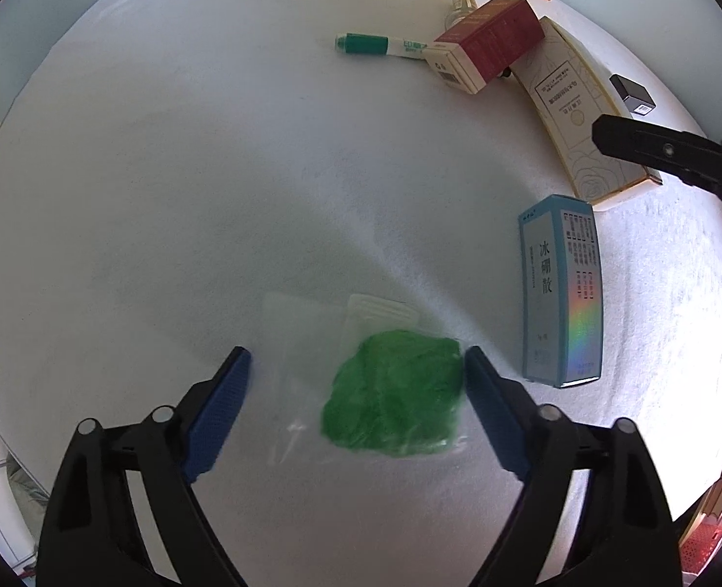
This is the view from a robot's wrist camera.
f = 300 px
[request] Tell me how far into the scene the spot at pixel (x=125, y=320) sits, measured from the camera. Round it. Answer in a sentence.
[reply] As far as I can tell, the spot at pixel (x=125, y=320) is 4 inches from the camera.
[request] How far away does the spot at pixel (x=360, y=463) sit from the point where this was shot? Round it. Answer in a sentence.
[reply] Looking through the camera, the spot at pixel (x=360, y=463) is about 5 inches away.
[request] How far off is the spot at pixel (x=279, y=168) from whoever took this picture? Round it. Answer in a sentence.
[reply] The camera is separated from the spot at pixel (x=279, y=168) by 5 inches.
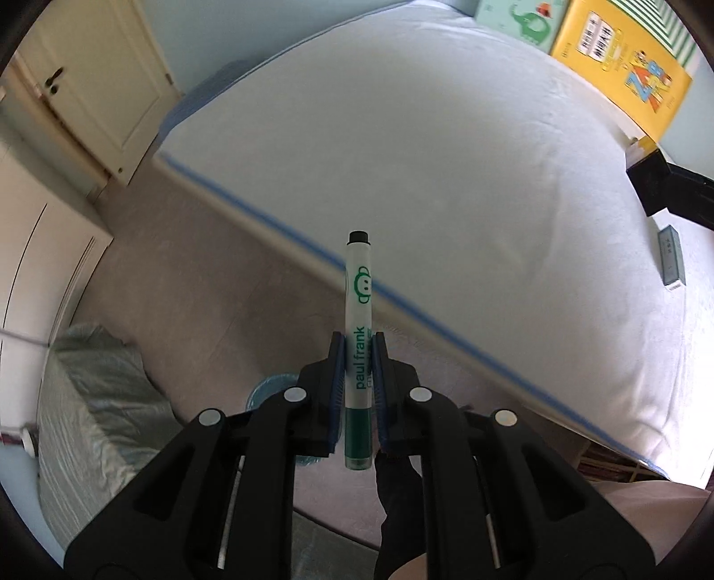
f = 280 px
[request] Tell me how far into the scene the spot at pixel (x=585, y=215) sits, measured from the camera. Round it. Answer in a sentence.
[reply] As far as I can tell, the spot at pixel (x=585, y=215) is 8 inches from the camera.
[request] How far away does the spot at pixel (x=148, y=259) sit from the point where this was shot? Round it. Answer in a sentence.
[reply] Looking through the camera, the spot at pixel (x=148, y=259) is about 39 inches away.
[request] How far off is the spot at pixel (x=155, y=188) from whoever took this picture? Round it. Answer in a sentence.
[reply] The camera is separated from the spot at pixel (x=155, y=188) by 44 inches.
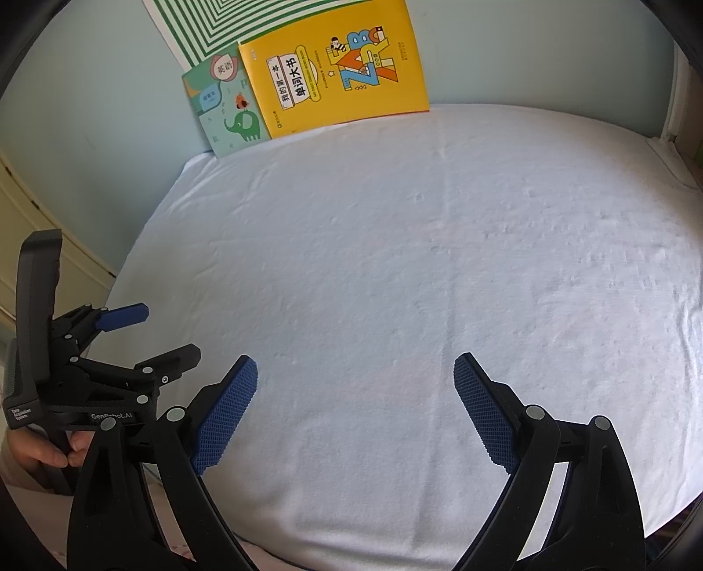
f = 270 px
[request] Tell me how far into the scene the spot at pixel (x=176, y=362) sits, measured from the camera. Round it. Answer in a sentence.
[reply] As far as I can tell, the spot at pixel (x=176, y=362) is 6 inches from the camera.
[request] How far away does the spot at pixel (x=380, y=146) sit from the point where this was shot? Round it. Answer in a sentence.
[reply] Looking through the camera, the spot at pixel (x=380, y=146) is about 15 inches away.
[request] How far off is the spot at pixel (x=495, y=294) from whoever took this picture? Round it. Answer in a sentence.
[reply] The camera is separated from the spot at pixel (x=495, y=294) by 8 inches.
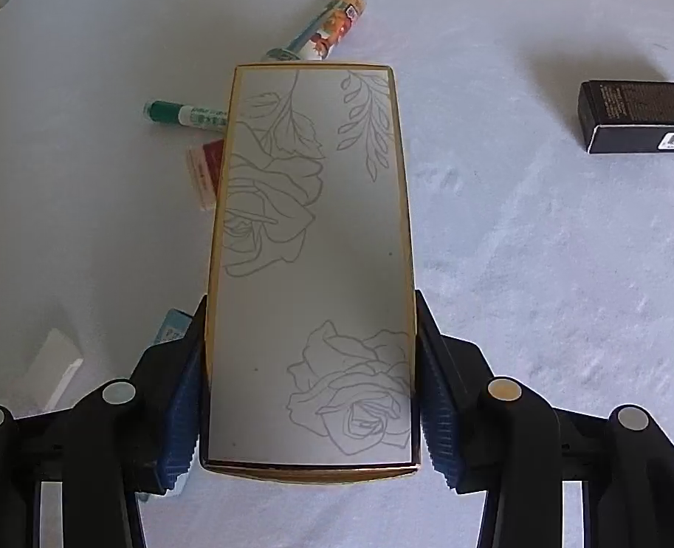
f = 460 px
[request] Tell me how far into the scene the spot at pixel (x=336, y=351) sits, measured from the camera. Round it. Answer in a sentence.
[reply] As far as I can tell, the spot at pixel (x=336, y=351) is 4 inches from the camera.
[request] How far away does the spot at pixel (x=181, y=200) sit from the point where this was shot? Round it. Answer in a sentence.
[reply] Looking through the camera, the spot at pixel (x=181, y=200) is about 9 inches away.
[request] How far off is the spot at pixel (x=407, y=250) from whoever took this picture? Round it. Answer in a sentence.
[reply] The camera is separated from the spot at pixel (x=407, y=250) by 4 inches.
